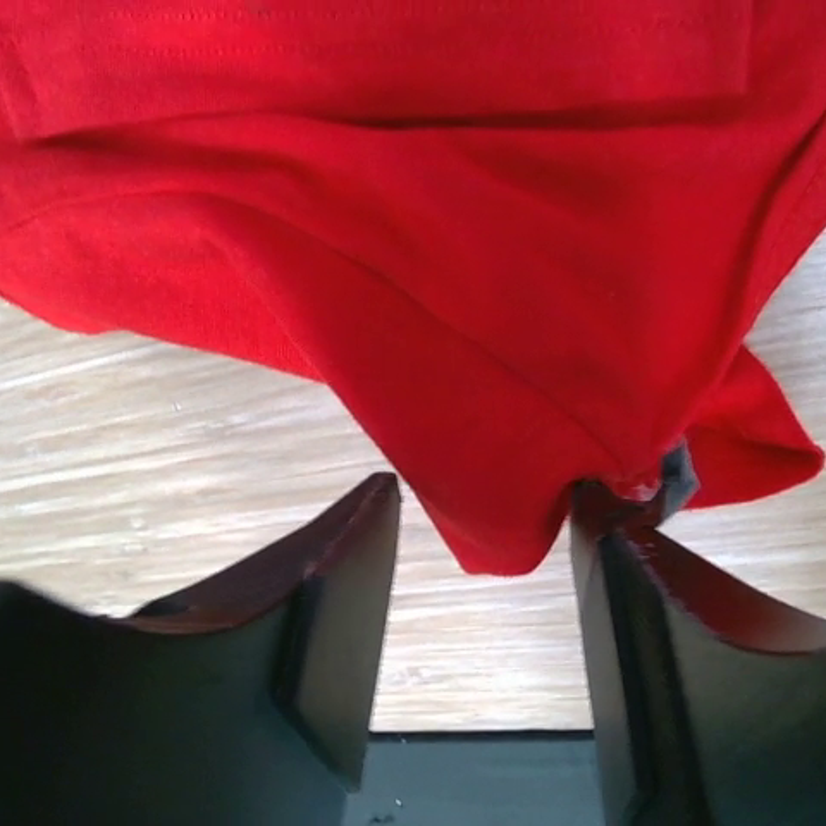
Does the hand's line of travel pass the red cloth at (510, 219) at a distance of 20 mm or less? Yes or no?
no

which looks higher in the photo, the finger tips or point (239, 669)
the finger tips

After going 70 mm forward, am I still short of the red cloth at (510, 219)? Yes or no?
no

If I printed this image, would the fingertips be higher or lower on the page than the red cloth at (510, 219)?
lower

